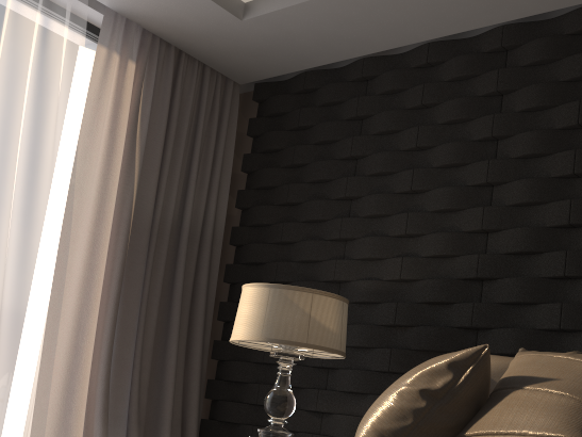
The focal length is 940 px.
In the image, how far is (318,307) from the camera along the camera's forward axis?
11.7 feet

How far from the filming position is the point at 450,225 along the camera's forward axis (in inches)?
155

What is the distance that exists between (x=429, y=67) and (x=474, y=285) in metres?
1.08

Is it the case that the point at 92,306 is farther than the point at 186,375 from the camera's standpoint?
No

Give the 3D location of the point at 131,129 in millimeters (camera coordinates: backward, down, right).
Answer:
(-4535, -421, -755)

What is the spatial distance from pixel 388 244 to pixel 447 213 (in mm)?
317

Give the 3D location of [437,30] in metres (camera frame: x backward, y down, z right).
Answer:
(-4.13, -0.83, 0.65)

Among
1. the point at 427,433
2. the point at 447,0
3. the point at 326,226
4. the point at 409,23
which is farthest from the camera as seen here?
the point at 326,226

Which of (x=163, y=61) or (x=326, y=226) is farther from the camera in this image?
(x=163, y=61)

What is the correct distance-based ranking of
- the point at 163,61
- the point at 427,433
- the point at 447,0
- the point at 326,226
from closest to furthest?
the point at 427,433 → the point at 447,0 → the point at 326,226 → the point at 163,61

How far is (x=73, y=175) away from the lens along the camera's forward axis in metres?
4.30

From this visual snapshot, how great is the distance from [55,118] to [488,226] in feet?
6.40

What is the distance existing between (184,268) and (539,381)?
265 cm

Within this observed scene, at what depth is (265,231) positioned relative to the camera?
15.7 ft

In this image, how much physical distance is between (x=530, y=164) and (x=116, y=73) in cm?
203

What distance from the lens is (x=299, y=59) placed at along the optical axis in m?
4.70

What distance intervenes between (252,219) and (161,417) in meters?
1.09

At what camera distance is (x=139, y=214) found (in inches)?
180

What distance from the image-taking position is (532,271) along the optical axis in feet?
11.7

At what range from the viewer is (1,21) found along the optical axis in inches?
158

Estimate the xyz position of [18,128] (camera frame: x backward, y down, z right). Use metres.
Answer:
(-4.07, -0.38, -1.15)

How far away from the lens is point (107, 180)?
442 cm

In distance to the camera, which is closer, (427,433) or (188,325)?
(427,433)
